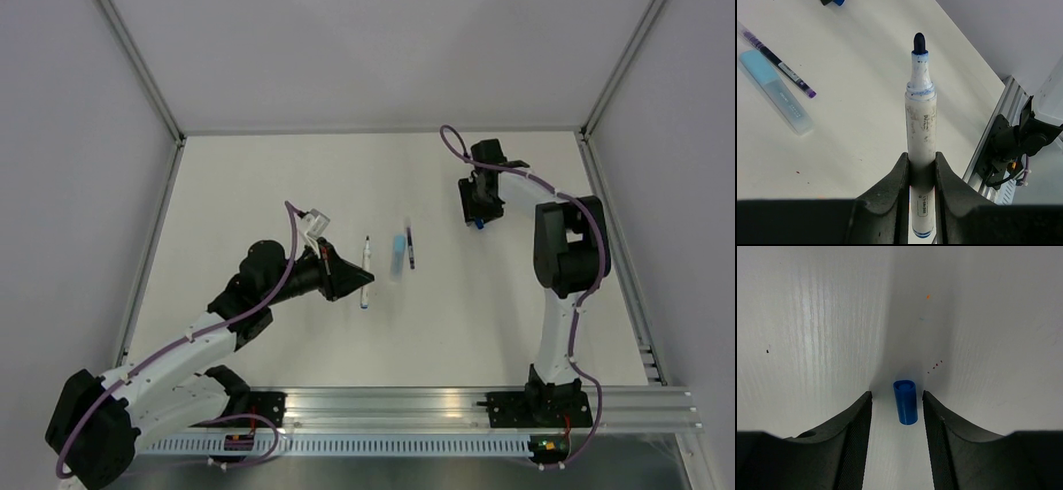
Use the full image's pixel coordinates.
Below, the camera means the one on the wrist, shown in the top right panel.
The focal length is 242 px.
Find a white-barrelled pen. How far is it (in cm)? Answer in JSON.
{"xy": [921, 114], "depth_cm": 10.9}
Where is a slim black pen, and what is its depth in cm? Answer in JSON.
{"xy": [779, 65], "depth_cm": 31.2}
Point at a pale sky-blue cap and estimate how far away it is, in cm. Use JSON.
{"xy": [760, 68], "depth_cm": 28.8}
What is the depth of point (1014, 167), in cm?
55.0
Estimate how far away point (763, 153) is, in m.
0.269
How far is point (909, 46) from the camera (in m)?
0.503
